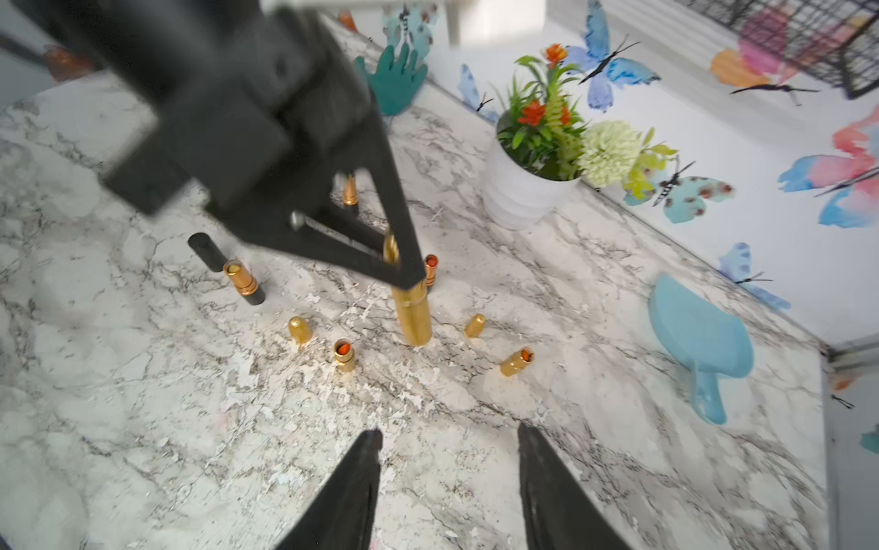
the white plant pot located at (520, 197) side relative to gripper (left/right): right
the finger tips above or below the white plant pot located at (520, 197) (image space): below
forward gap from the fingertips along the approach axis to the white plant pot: 324 mm
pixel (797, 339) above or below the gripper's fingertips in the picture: above
